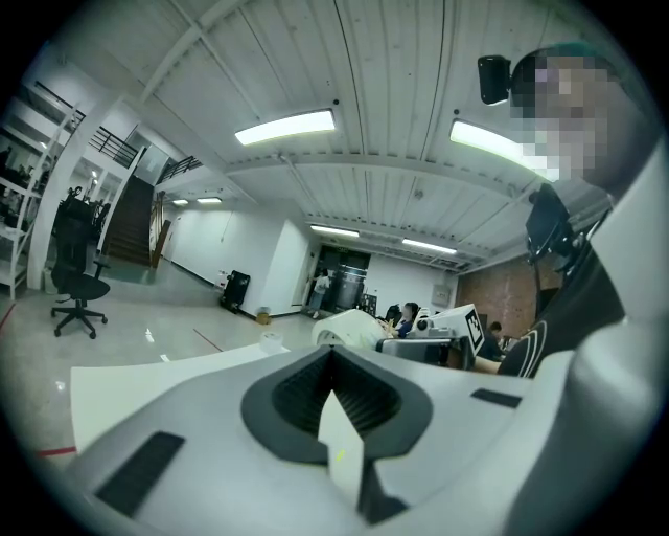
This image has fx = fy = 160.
The spot at column 391, row 272 or the spot at column 235, row 230: which one is farther away from the camera?
The spot at column 391, row 272.

The spot at column 262, row 173 is how far from the camera?
2.38 meters.

Depth estimate for the spot at column 330, row 266, please.
4.51 meters.

